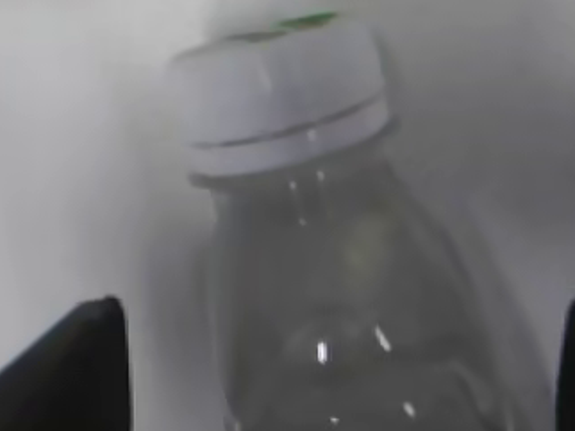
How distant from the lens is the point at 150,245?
0.166 metres

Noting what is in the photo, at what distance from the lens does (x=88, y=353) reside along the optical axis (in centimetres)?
10.5

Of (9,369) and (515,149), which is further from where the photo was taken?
(515,149)

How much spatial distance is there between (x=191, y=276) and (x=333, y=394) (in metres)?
0.035

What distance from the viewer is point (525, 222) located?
16.5cm

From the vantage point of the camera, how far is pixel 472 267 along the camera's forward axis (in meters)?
0.168

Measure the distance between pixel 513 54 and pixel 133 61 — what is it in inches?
2.70

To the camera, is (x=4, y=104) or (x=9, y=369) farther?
(x=4, y=104)

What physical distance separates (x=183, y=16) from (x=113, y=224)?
0.041 m

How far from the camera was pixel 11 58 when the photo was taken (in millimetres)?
156

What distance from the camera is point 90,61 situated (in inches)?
6.16

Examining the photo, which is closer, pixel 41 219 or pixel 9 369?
pixel 9 369

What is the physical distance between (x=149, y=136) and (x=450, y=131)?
0.182 ft

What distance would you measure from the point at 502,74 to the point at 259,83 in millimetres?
55

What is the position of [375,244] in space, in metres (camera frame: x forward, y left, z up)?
(0.158, -0.016, -0.005)

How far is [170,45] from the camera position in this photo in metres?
0.156

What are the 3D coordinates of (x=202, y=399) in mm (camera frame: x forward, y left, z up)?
(175, 16, -35)

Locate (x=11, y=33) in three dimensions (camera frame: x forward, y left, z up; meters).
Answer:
(0.155, 0.049, 0.032)

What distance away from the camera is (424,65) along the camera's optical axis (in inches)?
6.17

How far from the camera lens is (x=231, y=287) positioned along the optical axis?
0.164m

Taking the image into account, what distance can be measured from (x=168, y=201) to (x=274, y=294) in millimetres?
26
